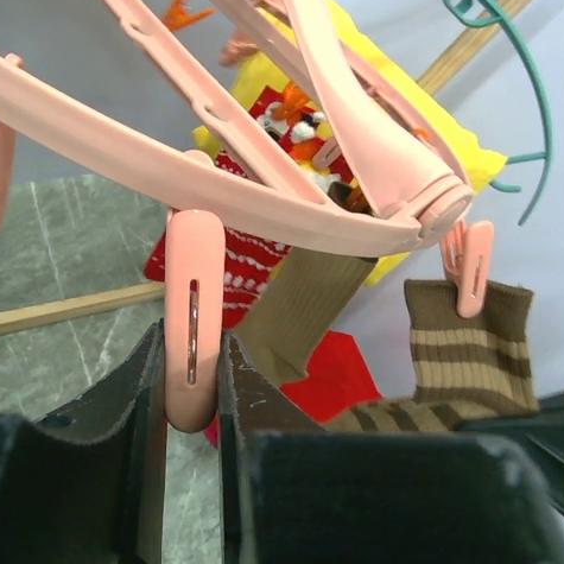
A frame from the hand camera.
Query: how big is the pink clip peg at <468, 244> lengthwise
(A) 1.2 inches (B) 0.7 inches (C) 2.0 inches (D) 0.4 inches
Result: (C)
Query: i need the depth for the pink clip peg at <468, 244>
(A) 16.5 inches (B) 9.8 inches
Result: (B)
